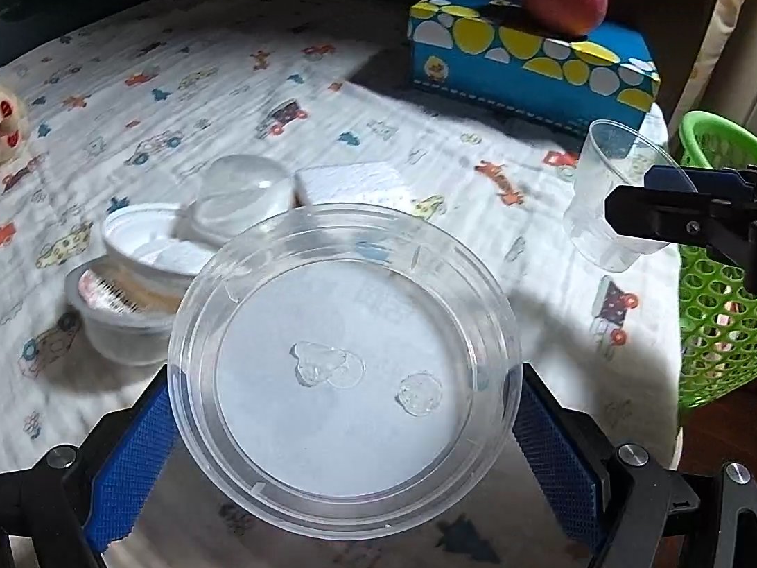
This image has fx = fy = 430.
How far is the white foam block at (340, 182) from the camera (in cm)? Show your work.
Actual size ≈ 6.6 cm
Edge pixels: (295, 179), (406, 187)
Size in pixels = √((406 − 295)² + (187 − 179)²) = 111 px
Depth = focal length × actual size ÷ size in pixels = 430 × 6.6 ÷ 111 = 25.6 cm
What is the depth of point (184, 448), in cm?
16.8
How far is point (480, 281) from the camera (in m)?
0.122
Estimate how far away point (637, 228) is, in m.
0.130
